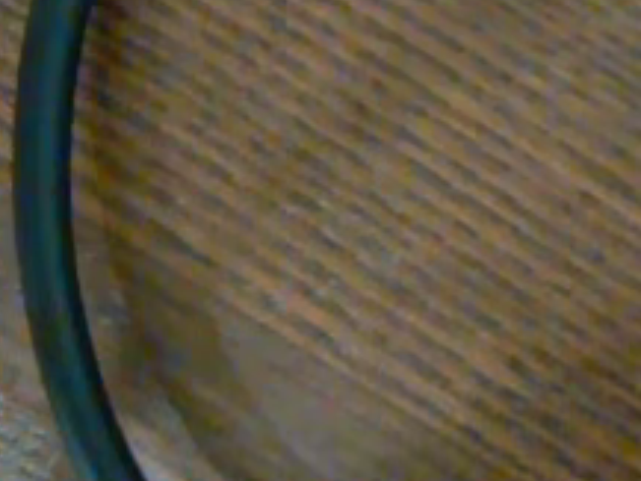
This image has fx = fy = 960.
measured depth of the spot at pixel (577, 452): 9.9 centimeters.
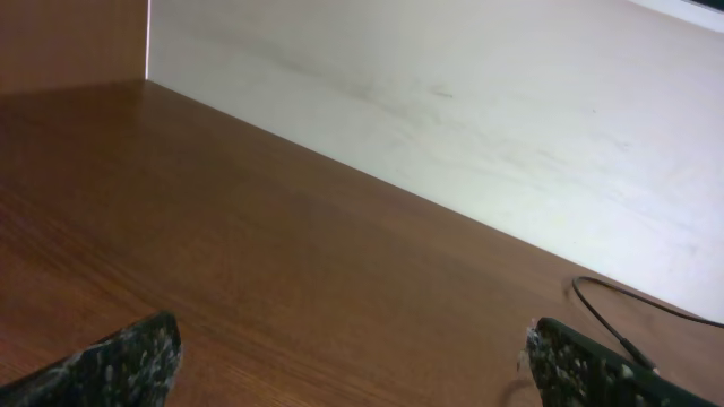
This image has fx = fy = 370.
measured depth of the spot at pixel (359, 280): 39.3 centimeters.
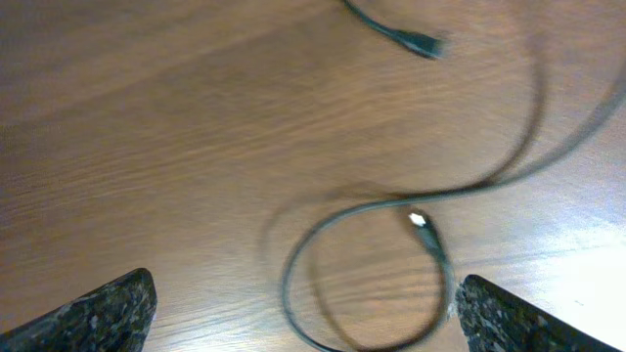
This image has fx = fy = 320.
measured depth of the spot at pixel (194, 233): 32.1 centimeters.
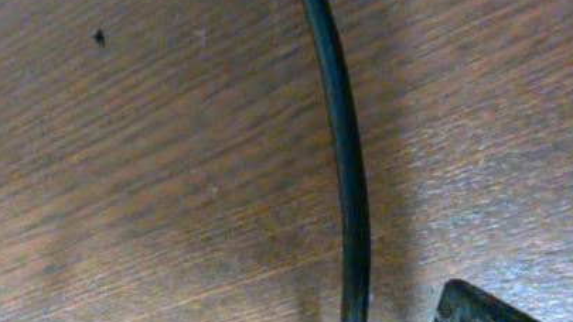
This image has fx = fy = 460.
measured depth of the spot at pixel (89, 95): 12.8 centimeters.
